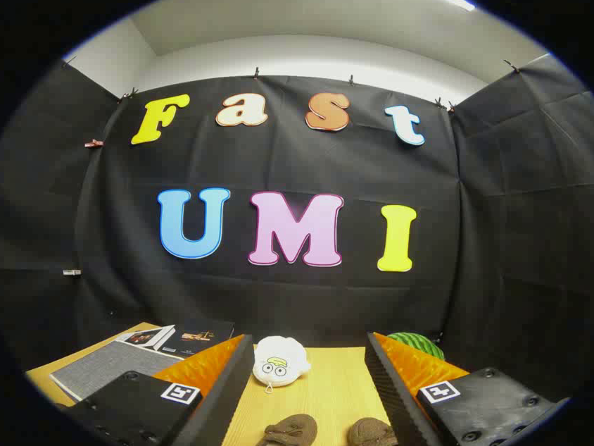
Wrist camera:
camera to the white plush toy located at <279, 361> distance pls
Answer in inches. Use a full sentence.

In camera coordinates, the white plush toy located at <279, 361> has a depth of 18.8 inches.

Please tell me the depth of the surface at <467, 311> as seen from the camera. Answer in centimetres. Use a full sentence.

Relative to the camera, the surface at <467, 311> sits at a depth of 77.8 centimetres.

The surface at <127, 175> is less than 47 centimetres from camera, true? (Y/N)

N

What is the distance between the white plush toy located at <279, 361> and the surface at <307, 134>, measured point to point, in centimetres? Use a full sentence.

In the real scene, the white plush toy located at <279, 361> and the surface at <307, 134> are separated by 96.0 centimetres, point to point.

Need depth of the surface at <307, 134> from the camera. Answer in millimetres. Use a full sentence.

In this image, the depth of the surface at <307, 134> is roughly 945 millimetres.

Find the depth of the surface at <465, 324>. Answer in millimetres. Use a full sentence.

The camera is separated from the surface at <465, 324> by 761 millimetres.

